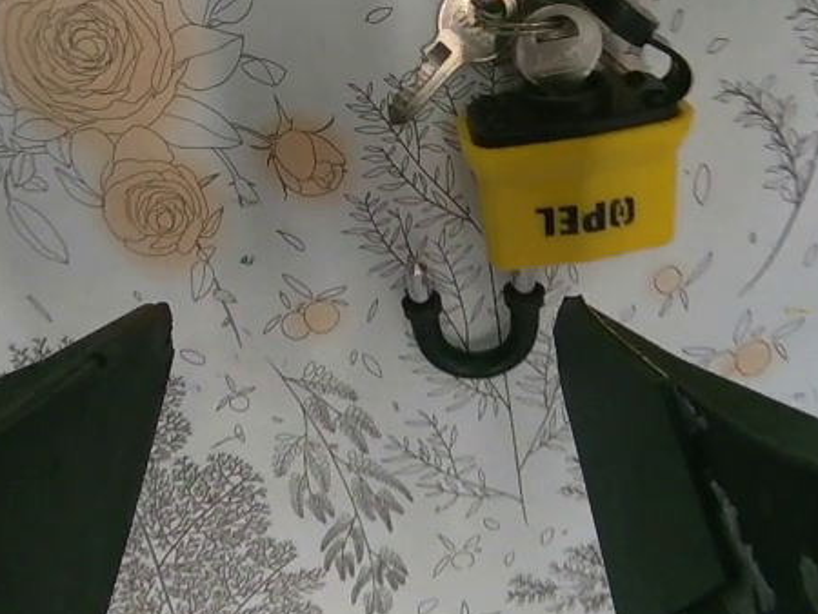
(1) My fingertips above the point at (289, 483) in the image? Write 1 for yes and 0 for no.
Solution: 1
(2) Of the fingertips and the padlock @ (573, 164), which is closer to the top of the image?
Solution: the padlock @ (573, 164)
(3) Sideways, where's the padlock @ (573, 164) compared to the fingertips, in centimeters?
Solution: right 4.5 cm
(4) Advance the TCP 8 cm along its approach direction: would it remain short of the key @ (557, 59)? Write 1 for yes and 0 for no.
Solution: 0
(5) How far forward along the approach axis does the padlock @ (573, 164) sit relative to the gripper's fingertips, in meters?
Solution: around 0.027 m
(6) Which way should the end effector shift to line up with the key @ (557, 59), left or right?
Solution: right
